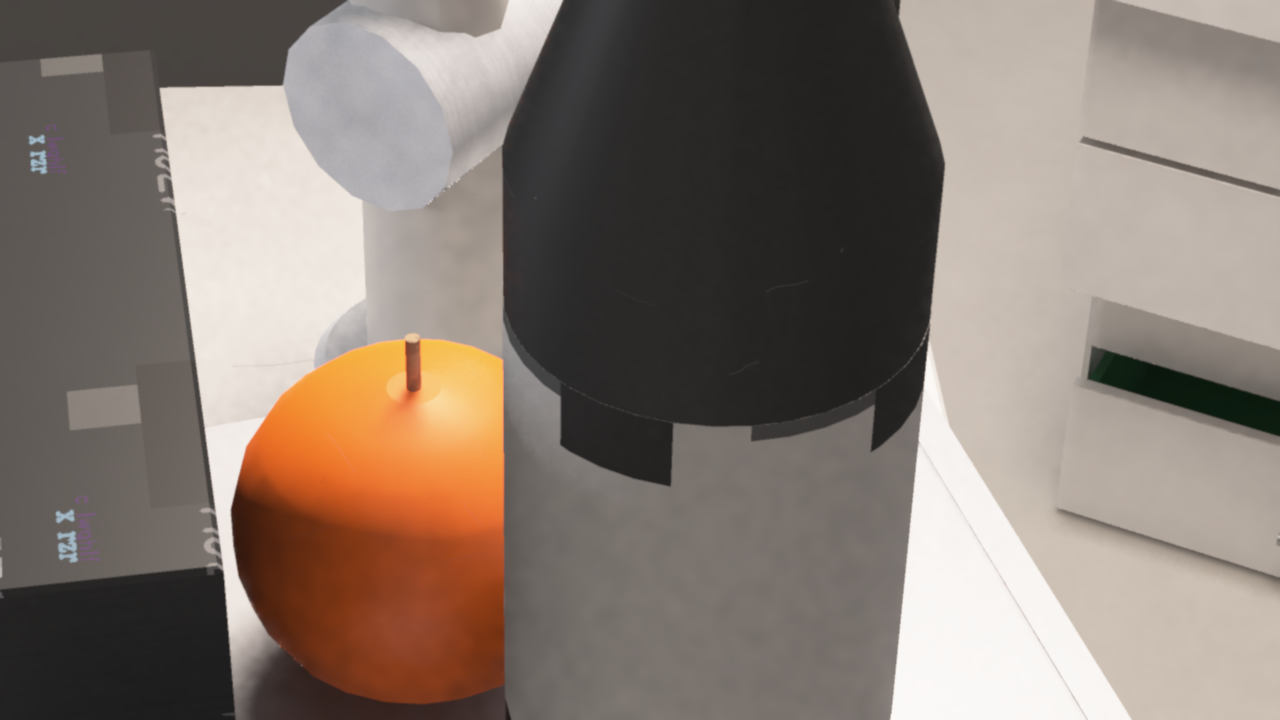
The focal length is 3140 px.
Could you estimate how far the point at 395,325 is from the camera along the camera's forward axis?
105.3 centimetres

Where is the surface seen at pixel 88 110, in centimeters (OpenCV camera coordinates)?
(-8.8, -4.0, 49.9)

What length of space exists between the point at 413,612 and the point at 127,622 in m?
0.09

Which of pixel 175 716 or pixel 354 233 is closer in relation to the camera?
pixel 175 716

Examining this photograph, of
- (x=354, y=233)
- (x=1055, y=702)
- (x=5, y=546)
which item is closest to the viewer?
(x=5, y=546)

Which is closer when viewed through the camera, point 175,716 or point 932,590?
point 175,716

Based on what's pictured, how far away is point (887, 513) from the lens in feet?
1.45

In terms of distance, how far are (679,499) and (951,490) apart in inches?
6.64

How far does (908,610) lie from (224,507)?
0.13 meters

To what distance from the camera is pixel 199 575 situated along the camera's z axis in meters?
0.41

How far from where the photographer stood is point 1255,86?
84.33 inches

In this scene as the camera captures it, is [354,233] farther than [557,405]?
Yes

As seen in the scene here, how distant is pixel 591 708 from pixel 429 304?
596 mm

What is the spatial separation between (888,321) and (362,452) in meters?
0.12

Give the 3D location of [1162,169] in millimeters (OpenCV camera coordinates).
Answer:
(369, -135, 2217)

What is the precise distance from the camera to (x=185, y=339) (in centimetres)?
45.2

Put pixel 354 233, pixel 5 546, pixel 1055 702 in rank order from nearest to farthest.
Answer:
pixel 5 546 → pixel 1055 702 → pixel 354 233

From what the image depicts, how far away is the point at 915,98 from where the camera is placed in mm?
412

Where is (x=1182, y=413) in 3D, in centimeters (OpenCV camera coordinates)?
(42.0, 4.1, 243.1)

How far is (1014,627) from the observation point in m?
0.56

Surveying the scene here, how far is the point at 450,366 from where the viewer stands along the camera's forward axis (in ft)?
1.70

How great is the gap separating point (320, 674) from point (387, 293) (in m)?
0.53

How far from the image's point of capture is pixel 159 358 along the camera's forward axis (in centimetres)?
44.9
